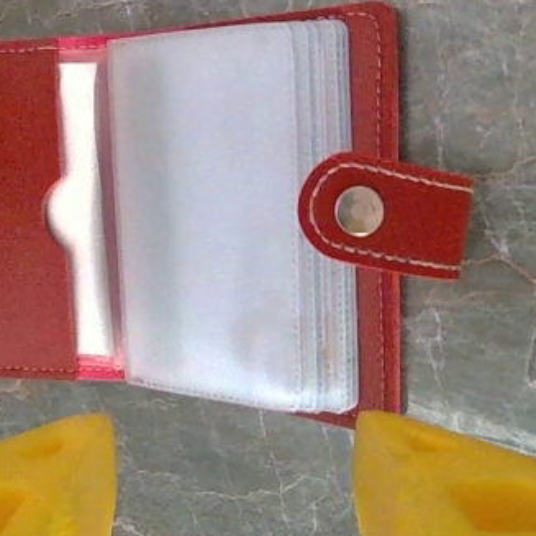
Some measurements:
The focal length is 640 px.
Question: Taking x to grow rightward, would the offset dx = x_object - x_centre for the card holder seen at (143, 231) be positive or negative?
Answer: negative

Question: Trimming one side off the image so that the part of the card holder seen at (143, 231) is cut out, which side goes, the right or left?
Answer: left

